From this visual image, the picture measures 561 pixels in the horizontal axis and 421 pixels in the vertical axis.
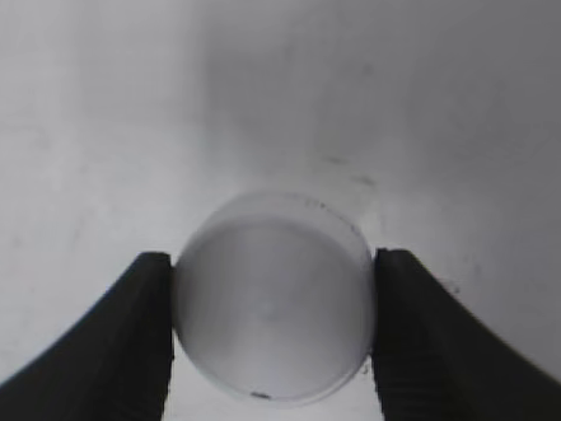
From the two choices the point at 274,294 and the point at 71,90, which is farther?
the point at 71,90

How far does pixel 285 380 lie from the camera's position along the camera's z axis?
0.117 meters

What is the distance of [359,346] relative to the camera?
0.116 m

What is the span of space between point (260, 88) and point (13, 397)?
89 millimetres

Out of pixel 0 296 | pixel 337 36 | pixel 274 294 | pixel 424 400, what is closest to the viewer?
pixel 424 400

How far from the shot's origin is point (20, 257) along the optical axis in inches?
6.63

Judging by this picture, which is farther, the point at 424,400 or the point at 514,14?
the point at 514,14

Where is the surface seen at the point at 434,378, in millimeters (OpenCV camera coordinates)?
(21, 22, 86)

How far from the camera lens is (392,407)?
0.357ft

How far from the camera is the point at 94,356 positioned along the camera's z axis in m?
0.084

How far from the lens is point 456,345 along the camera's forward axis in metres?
0.086

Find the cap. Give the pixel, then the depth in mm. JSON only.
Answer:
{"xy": [272, 295], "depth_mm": 113}

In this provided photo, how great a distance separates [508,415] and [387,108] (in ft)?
0.275

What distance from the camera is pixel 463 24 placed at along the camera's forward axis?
0.133 metres

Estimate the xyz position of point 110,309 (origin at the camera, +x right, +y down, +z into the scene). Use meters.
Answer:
(-0.026, 0.015, 0.095)

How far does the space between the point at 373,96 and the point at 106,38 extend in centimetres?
6.4

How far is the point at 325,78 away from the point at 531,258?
0.212ft

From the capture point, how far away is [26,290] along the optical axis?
0.564ft
